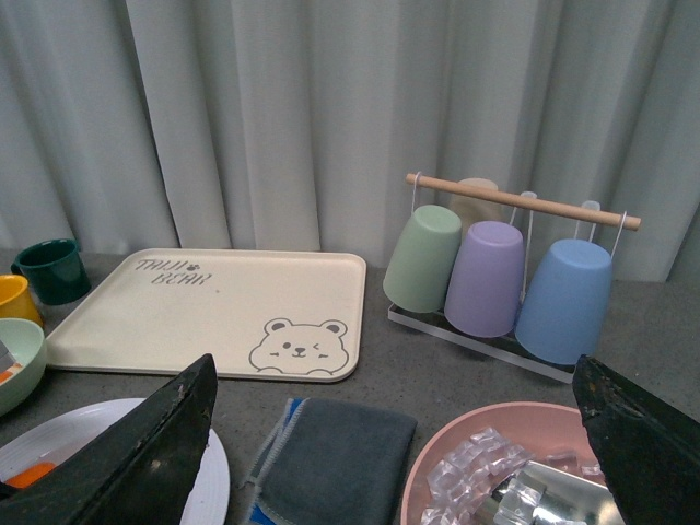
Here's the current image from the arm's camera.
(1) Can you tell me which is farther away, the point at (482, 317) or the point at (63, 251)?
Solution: the point at (63, 251)
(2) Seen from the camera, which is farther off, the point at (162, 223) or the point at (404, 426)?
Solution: the point at (162, 223)
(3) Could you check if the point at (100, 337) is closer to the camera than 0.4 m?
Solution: no
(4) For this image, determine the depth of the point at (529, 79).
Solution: 0.531 m
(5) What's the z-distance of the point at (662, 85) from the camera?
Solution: 0.550 m
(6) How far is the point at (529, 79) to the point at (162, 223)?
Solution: 0.567 m
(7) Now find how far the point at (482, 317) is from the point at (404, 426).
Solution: 0.137 m
